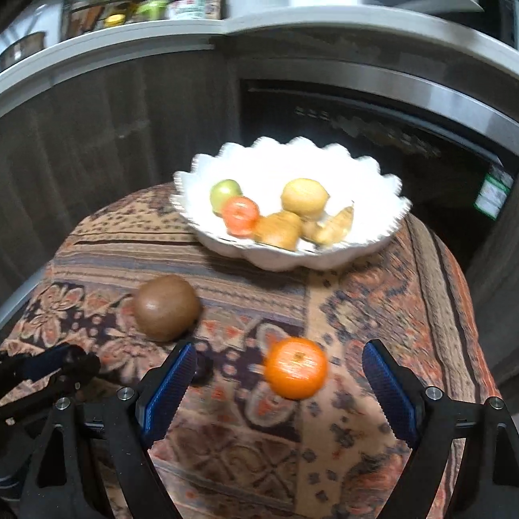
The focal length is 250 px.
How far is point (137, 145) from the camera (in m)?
0.39
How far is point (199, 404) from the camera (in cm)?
16.7
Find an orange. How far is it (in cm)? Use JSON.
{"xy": [296, 366], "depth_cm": 15.9}
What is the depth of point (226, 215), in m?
0.27
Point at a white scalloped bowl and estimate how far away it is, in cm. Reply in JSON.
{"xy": [262, 168], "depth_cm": 36.4}
